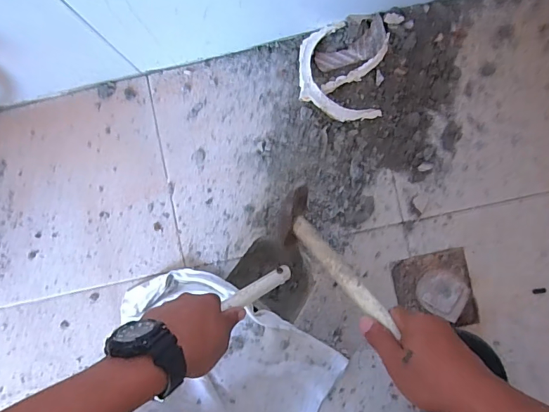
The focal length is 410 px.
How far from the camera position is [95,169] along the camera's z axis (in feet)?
1.905

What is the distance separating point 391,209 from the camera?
0.549 m

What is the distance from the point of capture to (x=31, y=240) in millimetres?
582

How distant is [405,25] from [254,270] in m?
0.401

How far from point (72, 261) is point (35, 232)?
65 mm

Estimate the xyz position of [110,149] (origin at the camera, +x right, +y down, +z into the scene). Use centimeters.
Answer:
(-22.4, -7.8, 58.2)

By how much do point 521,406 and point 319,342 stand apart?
257mm

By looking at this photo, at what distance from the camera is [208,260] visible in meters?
0.560

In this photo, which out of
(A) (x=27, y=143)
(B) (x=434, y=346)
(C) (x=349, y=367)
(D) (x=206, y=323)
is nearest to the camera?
(B) (x=434, y=346)

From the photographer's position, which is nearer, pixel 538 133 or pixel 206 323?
pixel 206 323

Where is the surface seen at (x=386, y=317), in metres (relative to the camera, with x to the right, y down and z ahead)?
(0.118, 0.118, 0.423)

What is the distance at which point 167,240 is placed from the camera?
56.7 cm

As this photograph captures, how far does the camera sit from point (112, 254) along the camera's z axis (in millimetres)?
573

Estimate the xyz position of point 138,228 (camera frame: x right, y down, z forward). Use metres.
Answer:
(-0.184, 0.030, 0.572)

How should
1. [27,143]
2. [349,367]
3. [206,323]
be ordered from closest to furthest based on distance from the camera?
[206,323] → [349,367] → [27,143]

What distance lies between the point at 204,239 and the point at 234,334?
0.438 feet

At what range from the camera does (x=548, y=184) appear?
53.3cm

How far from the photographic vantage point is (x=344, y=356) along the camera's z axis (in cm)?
53.4

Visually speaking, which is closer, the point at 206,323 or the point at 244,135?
the point at 206,323

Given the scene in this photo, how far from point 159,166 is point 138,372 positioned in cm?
30.2

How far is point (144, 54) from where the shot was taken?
20.89 inches

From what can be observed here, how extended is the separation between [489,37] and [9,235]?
0.721 m

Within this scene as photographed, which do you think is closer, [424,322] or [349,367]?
[424,322]
